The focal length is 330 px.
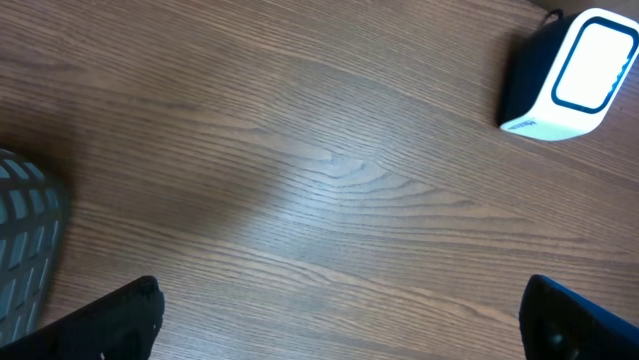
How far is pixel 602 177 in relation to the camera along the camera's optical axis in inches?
16.98

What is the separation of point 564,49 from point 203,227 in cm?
39.9

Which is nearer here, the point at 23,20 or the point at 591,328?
the point at 591,328

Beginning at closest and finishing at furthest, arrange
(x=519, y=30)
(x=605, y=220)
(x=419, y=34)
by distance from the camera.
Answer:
(x=419, y=34), (x=519, y=30), (x=605, y=220)

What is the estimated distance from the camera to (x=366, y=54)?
35.6 cm

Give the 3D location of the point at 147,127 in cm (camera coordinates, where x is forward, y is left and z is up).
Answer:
(31.4, 16.9, 5.3)

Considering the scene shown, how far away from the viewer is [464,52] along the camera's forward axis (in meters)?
0.381

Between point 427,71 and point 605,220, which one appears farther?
point 605,220

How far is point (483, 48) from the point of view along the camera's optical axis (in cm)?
38.5

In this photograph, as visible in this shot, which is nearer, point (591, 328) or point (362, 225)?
point (591, 328)

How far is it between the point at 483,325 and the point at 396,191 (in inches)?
8.19

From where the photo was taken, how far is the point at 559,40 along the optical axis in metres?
0.317

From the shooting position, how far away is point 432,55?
0.373 m

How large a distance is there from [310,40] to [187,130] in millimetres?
158

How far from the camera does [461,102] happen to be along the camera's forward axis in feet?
1.256

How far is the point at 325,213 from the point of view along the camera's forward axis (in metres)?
0.355

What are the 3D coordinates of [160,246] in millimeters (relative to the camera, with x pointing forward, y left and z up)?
(322, 160, -65)

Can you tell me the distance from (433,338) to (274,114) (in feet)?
1.059

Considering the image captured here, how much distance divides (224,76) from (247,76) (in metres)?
0.023

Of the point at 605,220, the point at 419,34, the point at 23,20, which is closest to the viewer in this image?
the point at 23,20

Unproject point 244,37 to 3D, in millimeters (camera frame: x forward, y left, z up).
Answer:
(329, 78, 147)

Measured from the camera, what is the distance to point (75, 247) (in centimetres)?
30.6

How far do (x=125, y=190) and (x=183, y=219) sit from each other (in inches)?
2.39
